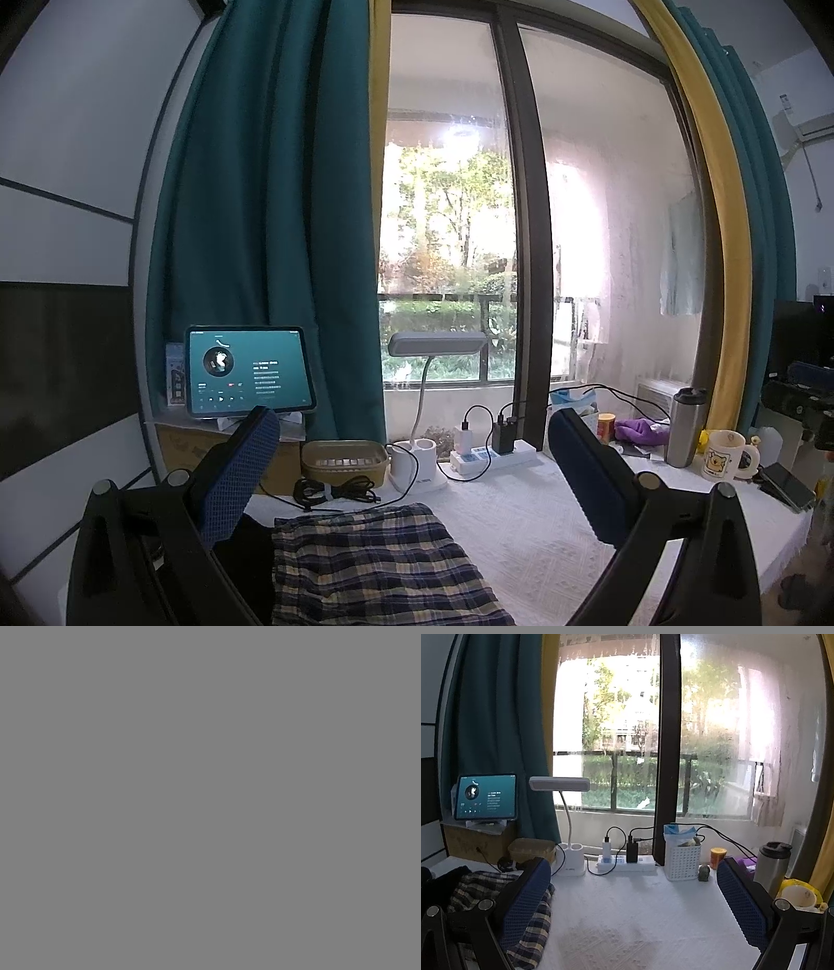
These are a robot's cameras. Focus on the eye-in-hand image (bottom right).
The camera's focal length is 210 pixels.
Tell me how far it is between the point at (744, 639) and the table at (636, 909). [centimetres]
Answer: 100.5 centimetres
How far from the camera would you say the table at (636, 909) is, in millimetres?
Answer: 479 millimetres
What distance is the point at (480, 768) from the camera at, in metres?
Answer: 0.698 metres
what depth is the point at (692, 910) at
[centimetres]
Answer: 46.4 centimetres
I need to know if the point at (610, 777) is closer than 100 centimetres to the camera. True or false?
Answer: true
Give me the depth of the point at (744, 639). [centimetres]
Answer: 54.8 centimetres
